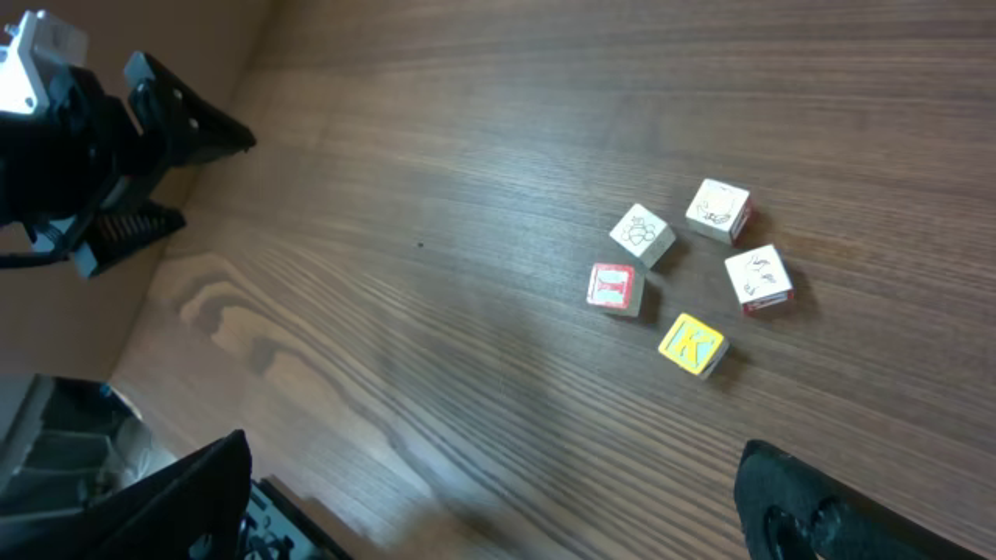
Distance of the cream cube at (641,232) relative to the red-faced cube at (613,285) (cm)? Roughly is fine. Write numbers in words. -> Four centimetres
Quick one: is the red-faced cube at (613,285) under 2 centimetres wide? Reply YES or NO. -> NO
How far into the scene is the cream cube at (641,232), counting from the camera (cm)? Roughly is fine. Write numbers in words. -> Thirty-five centimetres
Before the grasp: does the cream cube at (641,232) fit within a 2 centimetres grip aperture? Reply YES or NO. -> NO
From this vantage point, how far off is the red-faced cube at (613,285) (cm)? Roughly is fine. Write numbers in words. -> Thirty-five centimetres
